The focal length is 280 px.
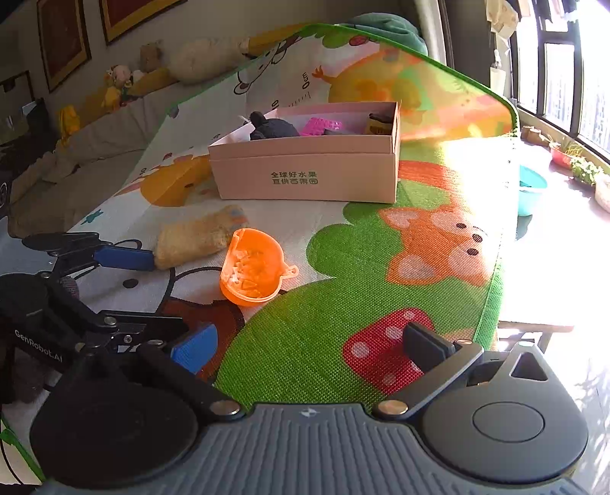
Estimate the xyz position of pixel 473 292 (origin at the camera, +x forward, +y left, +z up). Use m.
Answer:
(0.165, -0.110, -0.024)

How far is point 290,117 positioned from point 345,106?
92 mm

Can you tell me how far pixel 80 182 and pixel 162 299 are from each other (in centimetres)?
136.3

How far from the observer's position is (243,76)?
727mm

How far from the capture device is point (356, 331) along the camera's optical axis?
0.161m

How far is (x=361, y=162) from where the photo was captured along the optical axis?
9.61 inches

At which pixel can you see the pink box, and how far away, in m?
(305, 172), 0.267 m

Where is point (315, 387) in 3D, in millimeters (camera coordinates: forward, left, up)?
(137, -4, -68)

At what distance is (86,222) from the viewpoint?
0.354 meters

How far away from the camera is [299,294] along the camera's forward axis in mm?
191

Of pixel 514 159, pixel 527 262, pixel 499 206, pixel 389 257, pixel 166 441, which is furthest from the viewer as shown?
pixel 527 262

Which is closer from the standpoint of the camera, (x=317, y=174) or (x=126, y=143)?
(x=317, y=174)

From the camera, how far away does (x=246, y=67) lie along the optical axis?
727 mm

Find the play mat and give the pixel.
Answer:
(344, 267)

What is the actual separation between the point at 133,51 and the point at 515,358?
203.7 cm

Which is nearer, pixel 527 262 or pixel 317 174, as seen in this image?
pixel 317 174

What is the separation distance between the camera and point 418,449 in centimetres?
4.3

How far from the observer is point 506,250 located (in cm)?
18.7

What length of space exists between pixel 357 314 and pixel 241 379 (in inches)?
3.12
